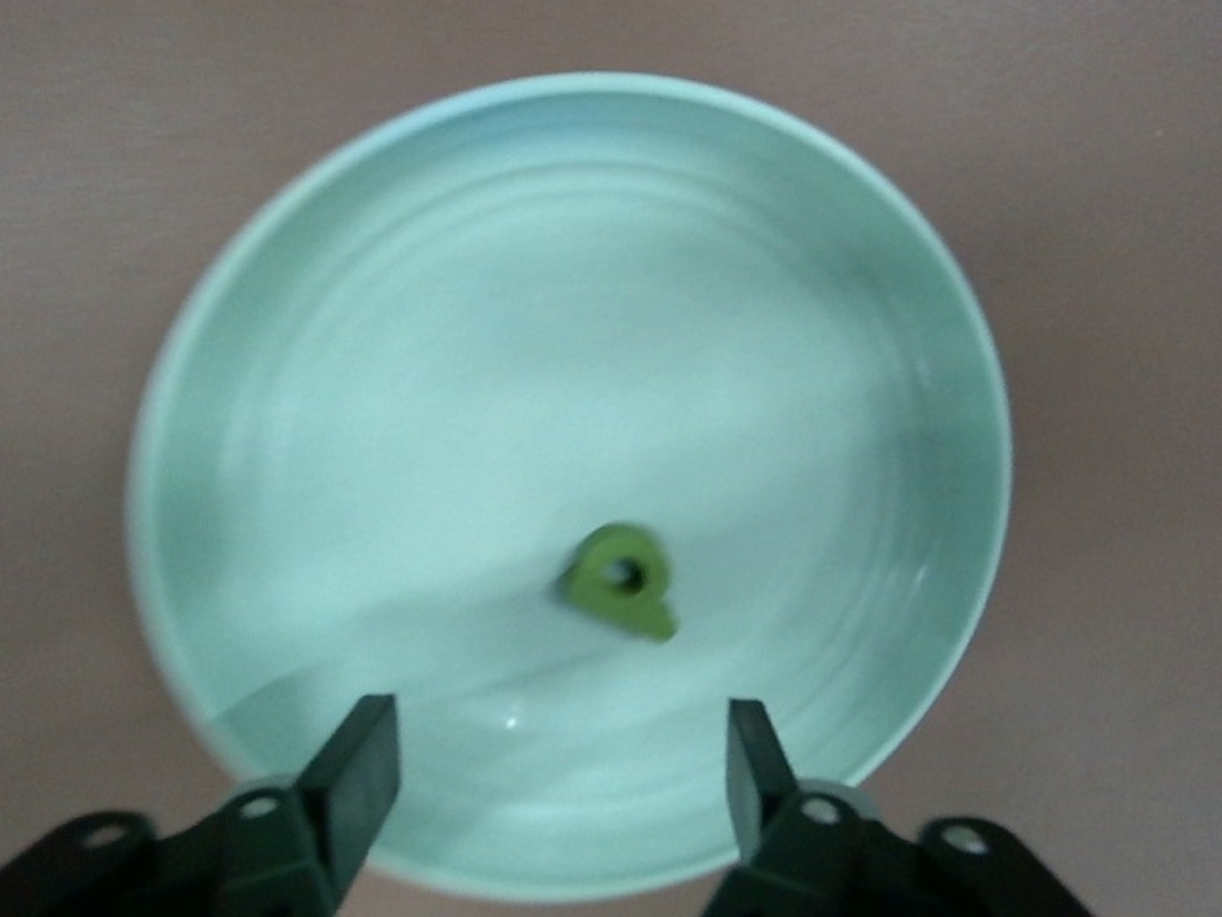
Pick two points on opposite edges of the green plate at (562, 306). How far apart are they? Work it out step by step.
Actual span ~ 19.4 cm
Edges: (191, 717), (944, 250)
Span in pixels = sqrt((944 - 191)**2 + (717 - 250)**2) = 886 px
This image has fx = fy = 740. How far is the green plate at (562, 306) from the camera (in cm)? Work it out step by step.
Depth = focal length * actual span / span in pixels = 740 * 19.4 / 886 = 16.2 cm
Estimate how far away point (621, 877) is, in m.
0.202
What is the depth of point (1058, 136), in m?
0.184
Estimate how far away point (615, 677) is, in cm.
20.5
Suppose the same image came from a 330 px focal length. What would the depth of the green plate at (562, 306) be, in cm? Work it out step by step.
Depth = focal length * actual span / span in pixels = 330 * 19.4 / 886 = 7.2 cm
